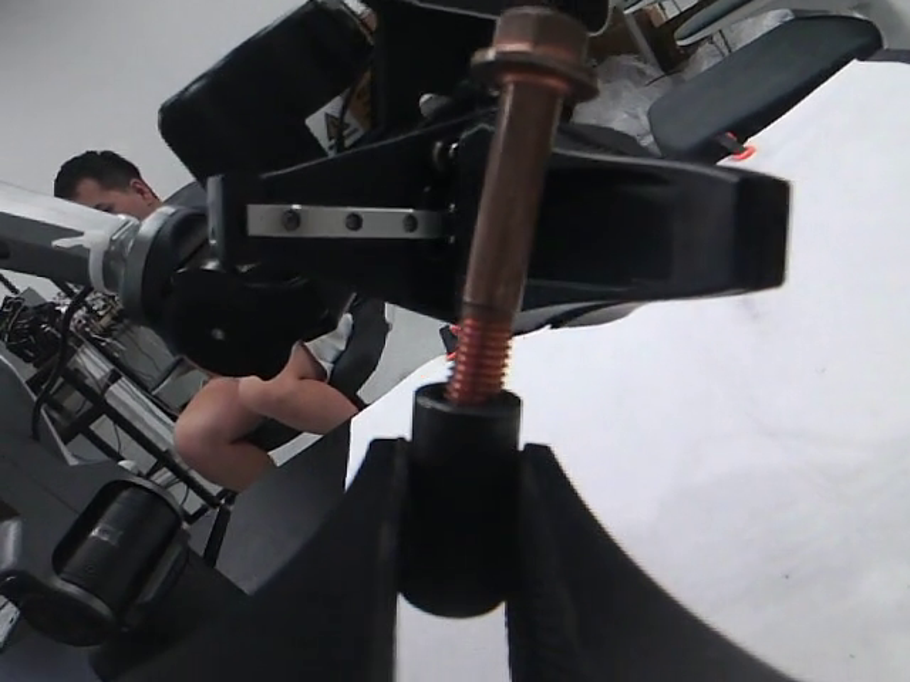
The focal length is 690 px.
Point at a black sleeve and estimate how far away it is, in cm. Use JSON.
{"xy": [458, 490], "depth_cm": 10.8}
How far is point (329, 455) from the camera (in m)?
0.694
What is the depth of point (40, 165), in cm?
291.7
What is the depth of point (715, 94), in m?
1.486
